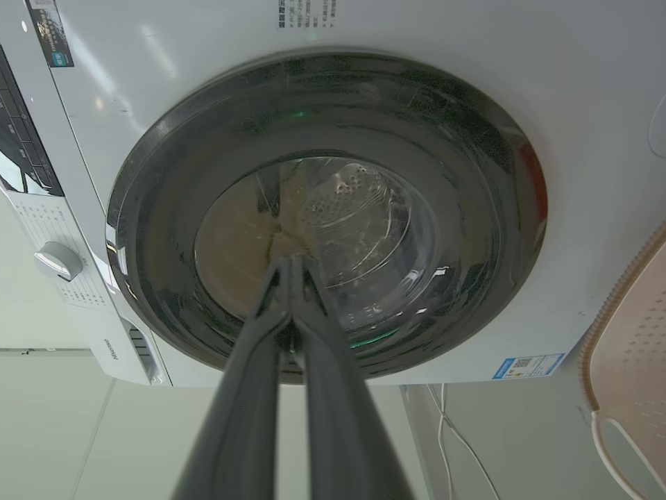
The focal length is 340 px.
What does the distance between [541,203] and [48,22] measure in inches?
19.28

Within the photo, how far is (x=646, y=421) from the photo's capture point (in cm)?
44.1

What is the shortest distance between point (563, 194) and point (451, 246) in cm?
14.1

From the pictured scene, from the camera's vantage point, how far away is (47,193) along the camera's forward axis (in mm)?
343

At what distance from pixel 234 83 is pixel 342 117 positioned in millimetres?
95

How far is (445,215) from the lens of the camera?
405 millimetres

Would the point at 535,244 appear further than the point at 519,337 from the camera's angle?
No

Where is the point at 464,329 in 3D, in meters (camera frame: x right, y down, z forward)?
(0.183, 0.112, 0.512)

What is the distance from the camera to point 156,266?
1.244ft

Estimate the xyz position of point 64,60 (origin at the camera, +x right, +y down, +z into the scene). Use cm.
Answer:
(-23.6, -16.8, 26.6)

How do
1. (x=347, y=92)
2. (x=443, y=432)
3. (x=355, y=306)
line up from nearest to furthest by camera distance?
(x=347, y=92), (x=355, y=306), (x=443, y=432)

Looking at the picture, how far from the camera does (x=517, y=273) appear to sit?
44.3cm

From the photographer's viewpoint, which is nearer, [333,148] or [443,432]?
[333,148]

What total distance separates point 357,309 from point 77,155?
0.422 m

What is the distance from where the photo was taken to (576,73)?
345 mm

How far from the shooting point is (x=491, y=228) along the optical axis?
0.403 meters

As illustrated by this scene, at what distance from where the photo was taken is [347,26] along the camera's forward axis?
0.284 metres

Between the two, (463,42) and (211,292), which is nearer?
(463,42)

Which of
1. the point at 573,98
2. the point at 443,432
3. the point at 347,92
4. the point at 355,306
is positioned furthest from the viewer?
the point at 443,432

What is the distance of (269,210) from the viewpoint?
43.7 centimetres

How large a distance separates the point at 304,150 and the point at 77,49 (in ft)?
0.716

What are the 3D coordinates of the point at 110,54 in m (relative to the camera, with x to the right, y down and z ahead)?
(-0.193, -0.171, 0.269)

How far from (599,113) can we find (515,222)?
0.444ft
